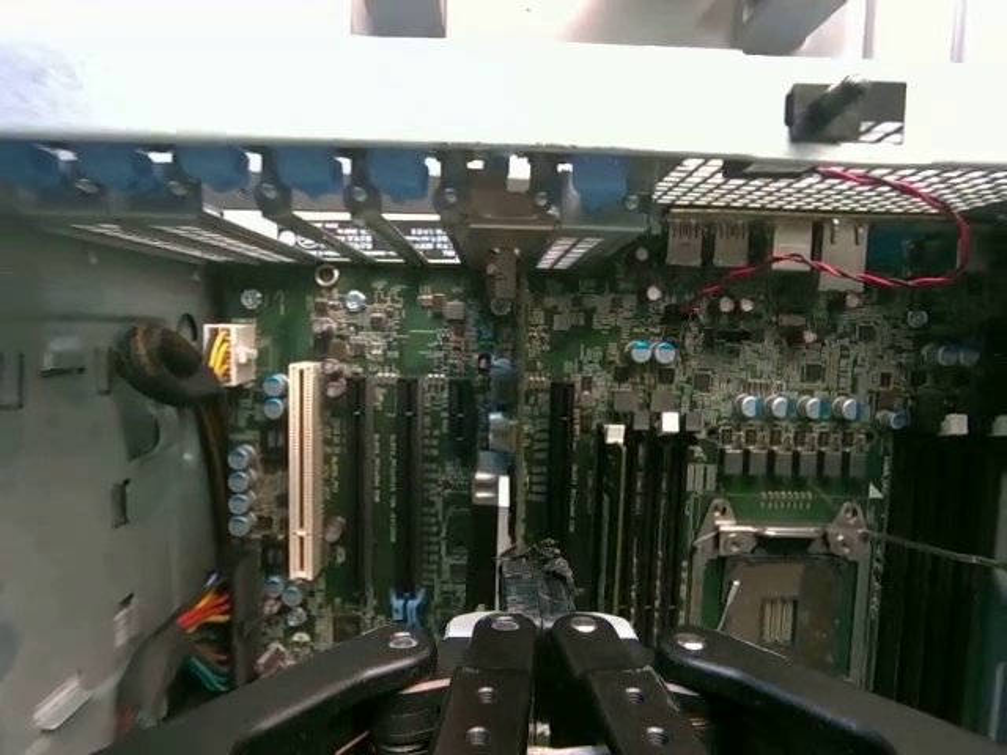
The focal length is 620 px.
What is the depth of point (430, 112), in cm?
9.8
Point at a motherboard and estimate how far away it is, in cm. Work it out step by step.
Position in the image: (634, 428)
Opposite edges: (232, 443), (891, 453)
Apparent span = √((891 - 232)² + (453 - 443)²) = 659 px
Actual span ≈ 27.3 cm
Depth = focal length × actual span / apparent span = 620 × 27.3 / 659 = 25.7 cm
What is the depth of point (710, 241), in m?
0.239
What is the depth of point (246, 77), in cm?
9.7
